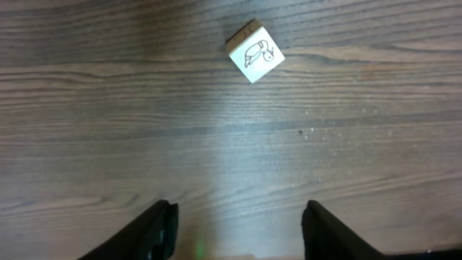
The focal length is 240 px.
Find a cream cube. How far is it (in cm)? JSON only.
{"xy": [254, 51], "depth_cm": 16.8}
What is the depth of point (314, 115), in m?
0.24
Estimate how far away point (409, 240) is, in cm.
38.5
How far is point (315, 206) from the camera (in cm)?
8.5
